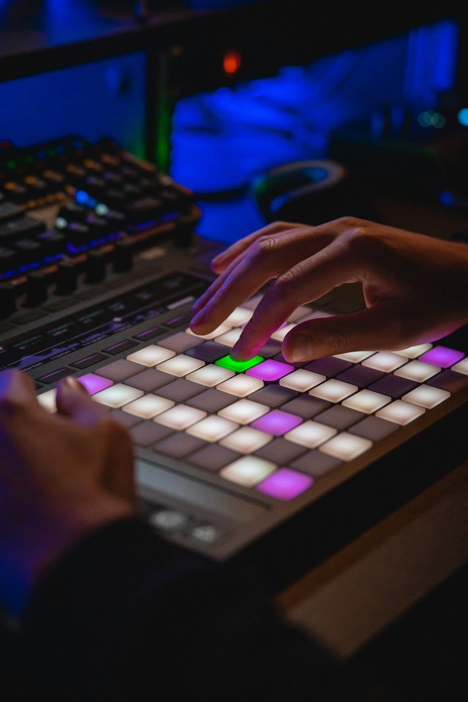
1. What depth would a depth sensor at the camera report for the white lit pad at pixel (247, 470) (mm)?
Maybe 604 mm.
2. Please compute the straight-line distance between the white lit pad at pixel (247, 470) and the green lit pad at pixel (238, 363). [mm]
107 mm or so.
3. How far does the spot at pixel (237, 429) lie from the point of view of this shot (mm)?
The spot at pixel (237, 429) sits about 634 mm away.
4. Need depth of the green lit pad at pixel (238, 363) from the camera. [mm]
699 mm or so.
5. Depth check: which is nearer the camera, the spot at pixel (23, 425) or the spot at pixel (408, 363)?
That's the spot at pixel (23, 425).
